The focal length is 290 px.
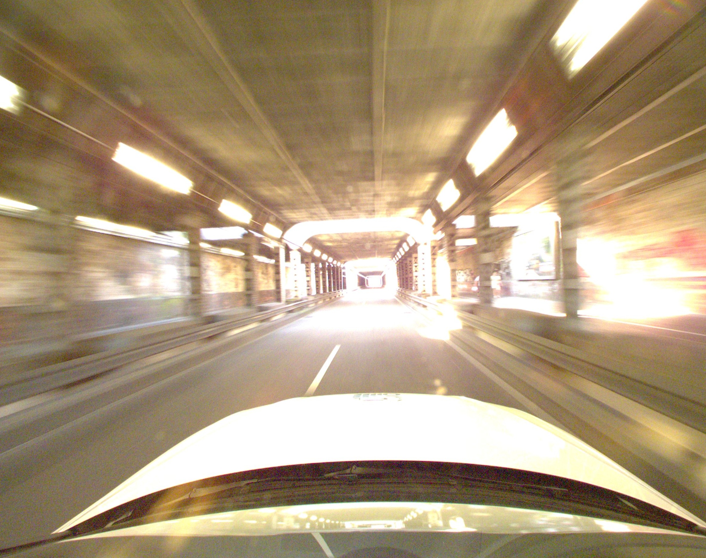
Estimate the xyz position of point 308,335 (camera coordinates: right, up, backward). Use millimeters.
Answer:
(-1387, -1756, -9277)

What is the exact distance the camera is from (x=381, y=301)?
22.9 m

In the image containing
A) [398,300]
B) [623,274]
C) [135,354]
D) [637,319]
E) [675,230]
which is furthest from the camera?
[398,300]

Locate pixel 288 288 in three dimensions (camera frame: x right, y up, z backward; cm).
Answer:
(-793, -120, -3698)

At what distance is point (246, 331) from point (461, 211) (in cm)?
775

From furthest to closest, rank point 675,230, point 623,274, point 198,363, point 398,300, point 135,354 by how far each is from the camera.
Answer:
point 398,300 → point 623,274 → point 675,230 → point 198,363 → point 135,354

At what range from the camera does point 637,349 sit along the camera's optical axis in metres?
2.59

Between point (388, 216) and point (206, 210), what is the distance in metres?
8.16

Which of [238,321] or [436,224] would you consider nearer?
[238,321]

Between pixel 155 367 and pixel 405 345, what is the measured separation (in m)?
5.19

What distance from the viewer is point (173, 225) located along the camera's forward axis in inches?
560

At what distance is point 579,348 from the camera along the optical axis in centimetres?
327

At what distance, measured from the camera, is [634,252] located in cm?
958

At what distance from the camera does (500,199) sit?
6.64 m

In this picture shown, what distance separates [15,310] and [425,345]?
1221 cm

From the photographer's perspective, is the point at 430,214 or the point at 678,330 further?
the point at 430,214

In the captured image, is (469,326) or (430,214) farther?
(430,214)

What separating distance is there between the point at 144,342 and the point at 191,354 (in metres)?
1.21

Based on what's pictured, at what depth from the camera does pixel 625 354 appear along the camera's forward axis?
8.66 ft

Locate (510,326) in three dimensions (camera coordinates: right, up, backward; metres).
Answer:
(2.82, -0.83, -5.04)

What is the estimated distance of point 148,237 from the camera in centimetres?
1448

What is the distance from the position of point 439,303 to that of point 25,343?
1334 centimetres

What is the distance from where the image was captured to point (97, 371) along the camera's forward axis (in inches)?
184
